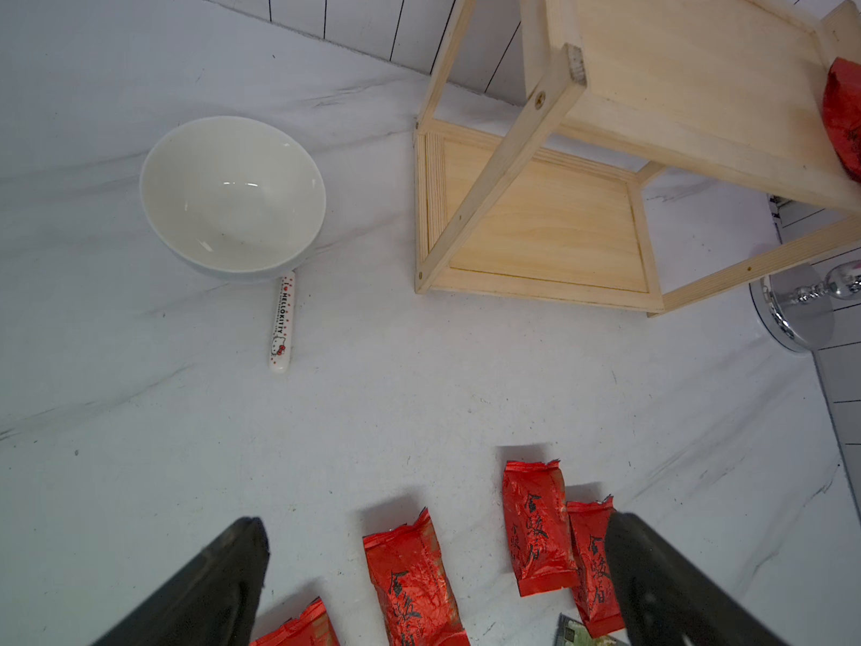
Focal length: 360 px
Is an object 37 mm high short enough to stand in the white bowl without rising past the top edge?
yes
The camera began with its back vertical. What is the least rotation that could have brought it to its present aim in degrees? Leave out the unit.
65
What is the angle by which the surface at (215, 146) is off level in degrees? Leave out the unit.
62
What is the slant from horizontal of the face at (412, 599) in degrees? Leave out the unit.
2
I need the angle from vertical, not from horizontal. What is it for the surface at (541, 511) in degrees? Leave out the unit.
87
